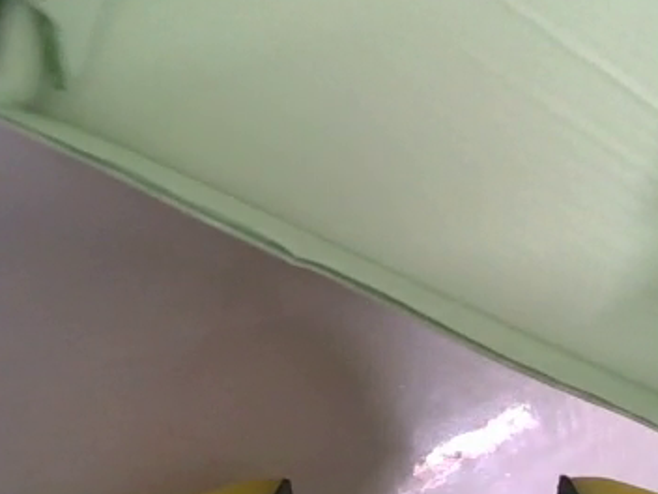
Measured from the camera, the closer of the point at 619,476 and the point at 86,184 is the point at 86,184.
Measured point to point, the point at 619,476 and the point at 288,143 are 81 millimeters apart.
Between the point at 382,156 and the point at 49,120, the distance is 42 millimeters.
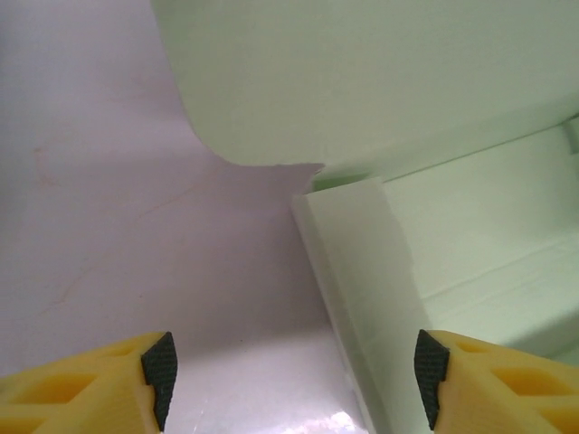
Measured from the camera, the closer of the point at 533,308 and the point at 64,58 is the point at 64,58.
Measured point to point, the point at 340,363 and the point at 64,58 are 166 millimeters apart.
Between the point at 128,342 and the point at 223,399, the distance is 68 millimeters.
